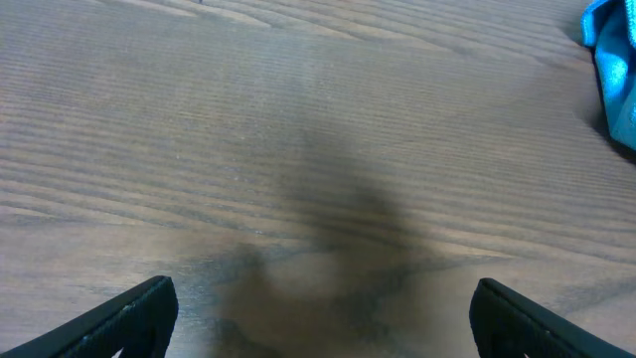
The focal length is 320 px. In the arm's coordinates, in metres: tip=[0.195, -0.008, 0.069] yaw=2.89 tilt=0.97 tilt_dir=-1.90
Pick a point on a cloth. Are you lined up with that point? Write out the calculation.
Cloth: at (608, 20)
Going straight down, the gripper lands at: (298, 322)
Gap right in the picture ≈ 0.273 m
Gap up in the picture ≈ 0.258 m
Picture right, in the arm's axes = (cos(yaw), sin(yaw)) = (cos(2.89), sin(2.89)) = (-0.969, 0.249)
Picture up, in the arm's axes = (-sin(yaw), cos(yaw)) = (-0.249, -0.969)
Move = gap right · picture right + gap up · picture up = 0.273 · (-0.969, 0.249) + 0.258 · (-0.249, -0.969) = (-0.329, -0.182) m
New position = tip + move = (0.195, -0.008) + (-0.329, -0.182) = (-0.134, -0.190) m
Length of the move = √((-0.329)² + (-0.182)²) = 0.376 m
Lined up (within 0.02 m)? 0.376 ≥ 0.02, so no
